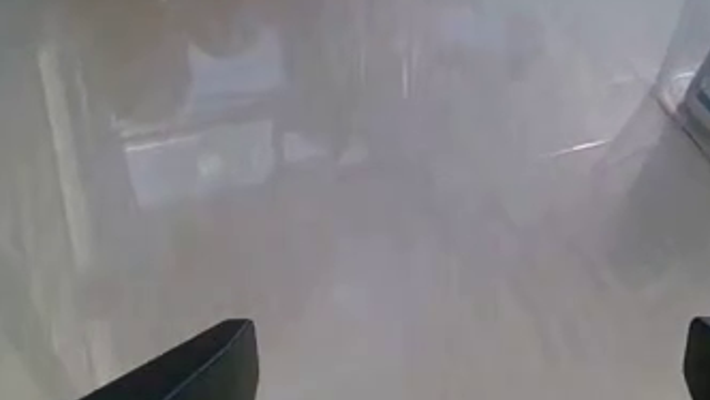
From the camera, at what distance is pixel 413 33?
1.385 ft

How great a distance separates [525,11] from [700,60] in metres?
0.113

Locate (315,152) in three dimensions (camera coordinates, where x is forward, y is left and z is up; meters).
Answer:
(0.353, 0.019, 0.023)

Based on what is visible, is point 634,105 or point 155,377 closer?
point 155,377

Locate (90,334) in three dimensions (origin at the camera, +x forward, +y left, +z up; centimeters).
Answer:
(28.1, 10.4, -5.3)

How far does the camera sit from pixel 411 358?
282 millimetres

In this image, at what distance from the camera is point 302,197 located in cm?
33.4

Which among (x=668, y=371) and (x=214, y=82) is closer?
(x=668, y=371)

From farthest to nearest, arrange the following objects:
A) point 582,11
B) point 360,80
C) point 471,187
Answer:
point 582,11 → point 360,80 → point 471,187

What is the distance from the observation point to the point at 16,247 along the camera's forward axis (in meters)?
0.306

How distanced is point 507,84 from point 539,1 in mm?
94

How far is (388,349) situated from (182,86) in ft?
0.608

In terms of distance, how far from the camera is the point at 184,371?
0.085 m

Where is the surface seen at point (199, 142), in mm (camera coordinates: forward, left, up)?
(352, 76, 28)

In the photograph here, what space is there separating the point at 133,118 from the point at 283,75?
0.082 m

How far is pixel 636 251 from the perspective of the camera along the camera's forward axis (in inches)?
12.83

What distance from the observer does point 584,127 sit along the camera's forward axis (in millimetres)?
381

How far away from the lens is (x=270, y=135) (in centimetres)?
35.9

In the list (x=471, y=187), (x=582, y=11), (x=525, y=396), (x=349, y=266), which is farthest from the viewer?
(x=582, y=11)

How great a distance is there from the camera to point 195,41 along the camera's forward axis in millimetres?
402

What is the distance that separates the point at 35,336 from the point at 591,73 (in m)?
0.326

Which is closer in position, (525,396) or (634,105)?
(525,396)
